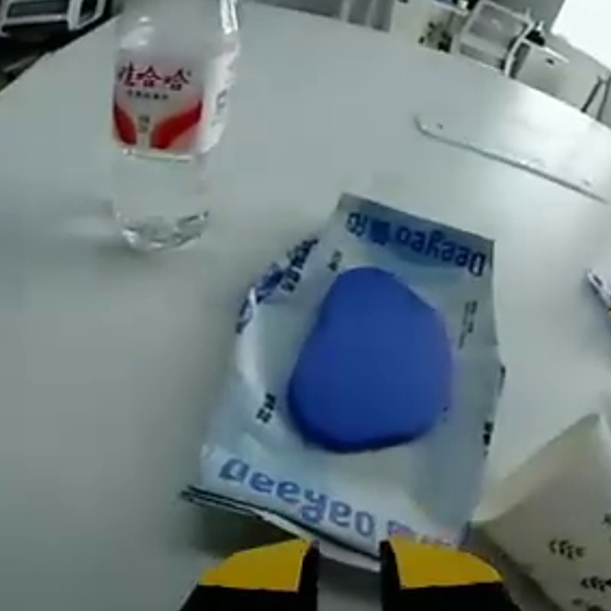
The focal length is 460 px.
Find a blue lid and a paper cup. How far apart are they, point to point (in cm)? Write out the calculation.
Blue lid: at (370, 370), depth: about 20.4 cm
Paper cup: at (586, 527), depth: about 13.4 cm
Difference across the image: about 8.9 cm
Depth difference = 20.4 - 13.4 = 7.0 cm
Total distance = sqrt(difference across the image^2 + depth difference^2) = sqrt(8.9^2 + 7.0^2) = 11.3 cm
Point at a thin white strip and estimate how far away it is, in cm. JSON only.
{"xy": [510, 150], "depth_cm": 51.3}
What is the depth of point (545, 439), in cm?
22.5
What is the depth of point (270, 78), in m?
0.44
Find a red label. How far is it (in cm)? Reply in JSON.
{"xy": [171, 98], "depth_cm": 16.0}
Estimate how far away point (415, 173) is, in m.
0.38
